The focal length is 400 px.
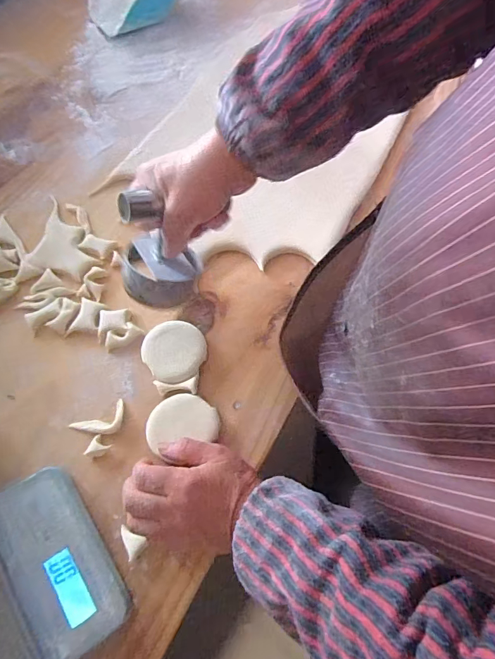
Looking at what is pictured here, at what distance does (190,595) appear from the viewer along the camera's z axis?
387 millimetres

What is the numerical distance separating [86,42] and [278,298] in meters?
0.587

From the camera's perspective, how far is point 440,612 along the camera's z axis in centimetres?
22.9

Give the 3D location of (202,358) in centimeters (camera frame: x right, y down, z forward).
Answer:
(-5.2, 3.4, 46.2)

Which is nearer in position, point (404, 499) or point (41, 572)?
point (404, 499)

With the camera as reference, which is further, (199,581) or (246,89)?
(199,581)

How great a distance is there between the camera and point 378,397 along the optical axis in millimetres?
242

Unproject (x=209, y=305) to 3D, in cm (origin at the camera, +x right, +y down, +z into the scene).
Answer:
(-4.6, -2.9, 49.5)

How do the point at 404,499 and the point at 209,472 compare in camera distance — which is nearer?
the point at 404,499

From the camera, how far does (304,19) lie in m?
0.263

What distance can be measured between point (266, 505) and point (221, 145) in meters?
0.298

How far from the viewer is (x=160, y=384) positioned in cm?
44.5

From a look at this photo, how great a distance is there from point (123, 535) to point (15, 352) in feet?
0.796

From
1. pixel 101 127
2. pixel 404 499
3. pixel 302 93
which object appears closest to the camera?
pixel 404 499

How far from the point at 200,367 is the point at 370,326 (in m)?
0.256

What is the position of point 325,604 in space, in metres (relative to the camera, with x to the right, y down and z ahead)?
(0.053, 0.187, 0.273)

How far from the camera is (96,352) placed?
468 mm

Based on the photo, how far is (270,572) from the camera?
0.308 m

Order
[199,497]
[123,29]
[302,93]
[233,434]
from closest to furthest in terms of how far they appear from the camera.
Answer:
[302,93]
[199,497]
[233,434]
[123,29]

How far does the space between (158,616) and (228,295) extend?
0.344 metres

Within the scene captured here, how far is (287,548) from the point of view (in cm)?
30.8

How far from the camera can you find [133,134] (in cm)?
60.2

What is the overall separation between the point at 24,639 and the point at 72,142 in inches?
23.88
